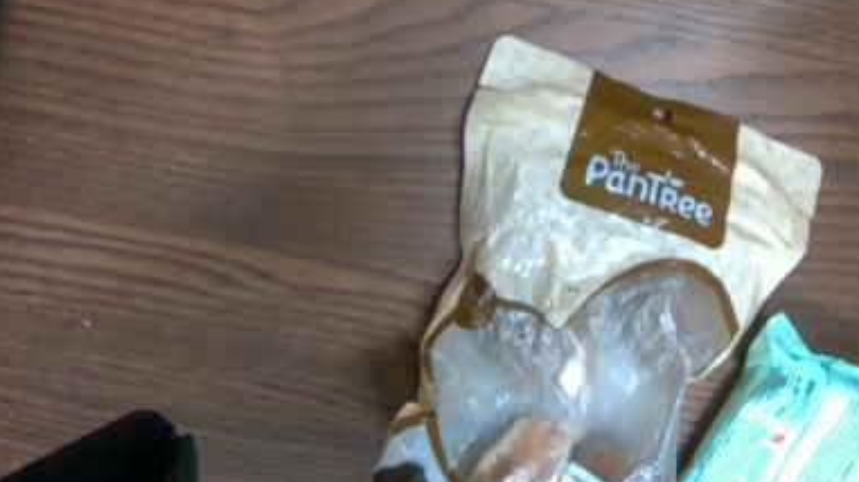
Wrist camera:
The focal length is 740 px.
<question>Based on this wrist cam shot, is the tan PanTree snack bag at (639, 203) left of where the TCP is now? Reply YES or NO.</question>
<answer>NO</answer>
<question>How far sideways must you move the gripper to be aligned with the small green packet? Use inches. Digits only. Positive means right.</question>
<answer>4.3</answer>
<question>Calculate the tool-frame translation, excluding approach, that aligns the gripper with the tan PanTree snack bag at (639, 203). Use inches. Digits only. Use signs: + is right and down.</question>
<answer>(1.6, 2.2)</answer>
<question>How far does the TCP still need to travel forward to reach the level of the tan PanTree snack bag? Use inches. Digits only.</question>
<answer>7.3</answer>
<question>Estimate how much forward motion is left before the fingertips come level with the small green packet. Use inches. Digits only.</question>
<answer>6.1</answer>
